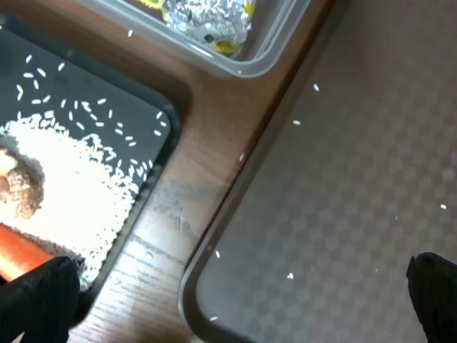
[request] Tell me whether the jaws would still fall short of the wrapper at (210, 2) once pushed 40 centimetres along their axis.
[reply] Nope
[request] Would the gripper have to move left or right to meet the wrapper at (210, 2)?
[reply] left
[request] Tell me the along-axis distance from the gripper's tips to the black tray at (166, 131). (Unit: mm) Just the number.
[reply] 193
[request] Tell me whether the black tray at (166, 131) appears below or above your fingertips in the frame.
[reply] Above
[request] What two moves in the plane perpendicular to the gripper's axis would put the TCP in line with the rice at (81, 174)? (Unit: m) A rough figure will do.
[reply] left by 0.13 / down by 0.07
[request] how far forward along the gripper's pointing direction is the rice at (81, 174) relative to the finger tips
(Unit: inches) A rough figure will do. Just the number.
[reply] 7
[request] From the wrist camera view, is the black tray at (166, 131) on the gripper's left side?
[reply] Yep
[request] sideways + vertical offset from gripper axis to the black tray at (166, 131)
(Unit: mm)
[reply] left by 64 / down by 41
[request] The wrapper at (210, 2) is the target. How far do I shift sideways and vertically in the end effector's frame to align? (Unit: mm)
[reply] left by 27 / up by 55
